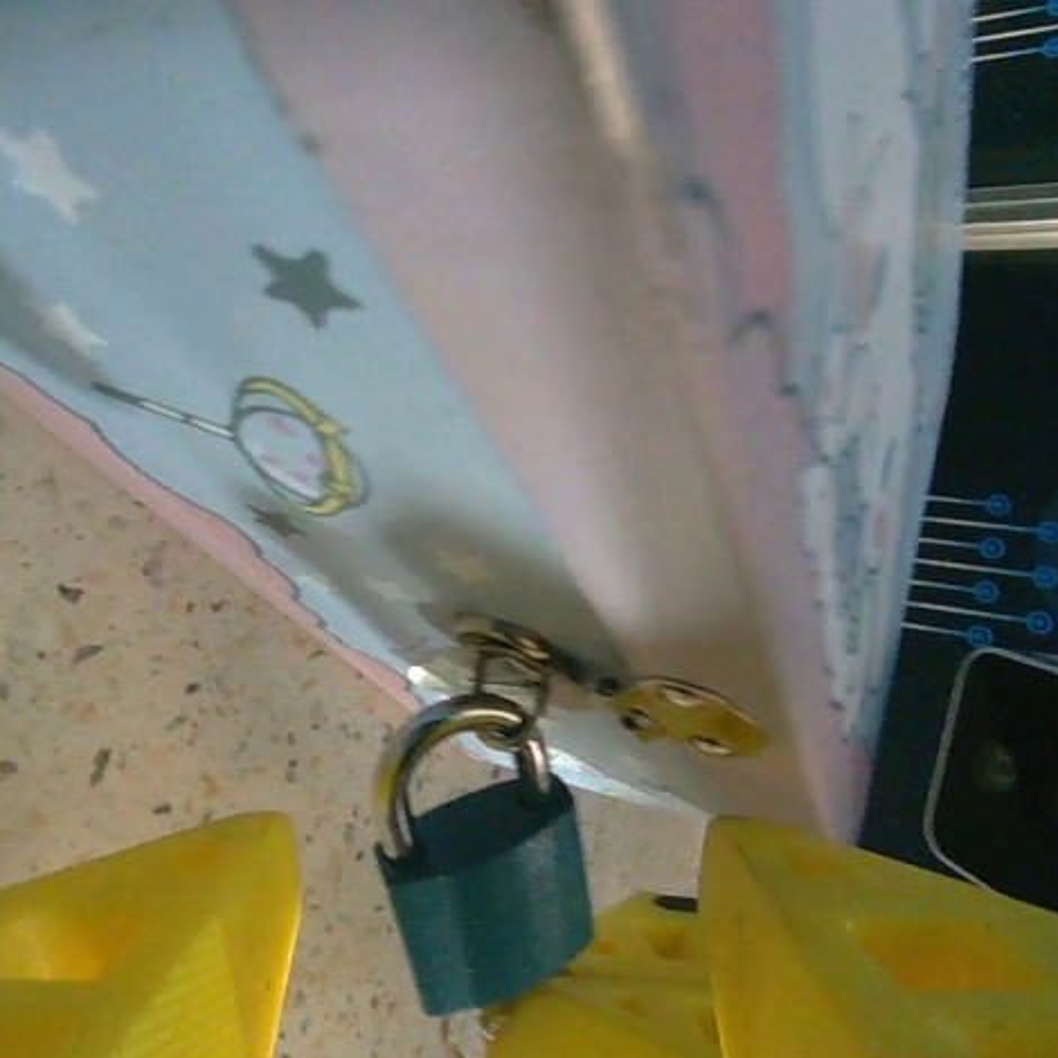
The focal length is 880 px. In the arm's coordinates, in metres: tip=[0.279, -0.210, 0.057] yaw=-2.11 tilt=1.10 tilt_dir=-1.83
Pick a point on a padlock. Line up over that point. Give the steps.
Padlock: at (491, 885)
Going straight down, the gripper lands at: (184, 760)
Error right in the picture ≈ 0.009 m
Error up in the picture ≈ -0.011 m
Picture right, in the arm's axes = (cos(yaw), sin(yaw)) = (cos(-2.11), sin(-2.11)) = (-0.513, -0.858)
Picture up, in the arm's axes = (-sin(yaw), cos(yaw)) = (0.858, -0.513)
Move = error right · picture right + error up · picture up = 0.009 · (-0.513, -0.858) + (-0.011) · (0.858, -0.513) = (-0.014, -0.002) m
Goal = tip + move = (0.279, -0.210) + (-0.014, -0.002) = (0.265, -0.212) m
Distance to move = √((-0.014)² + (-0.002)²) = 0.014 m
Already lined up (within 0.02 m)? 0.014 < 0.02, so yes
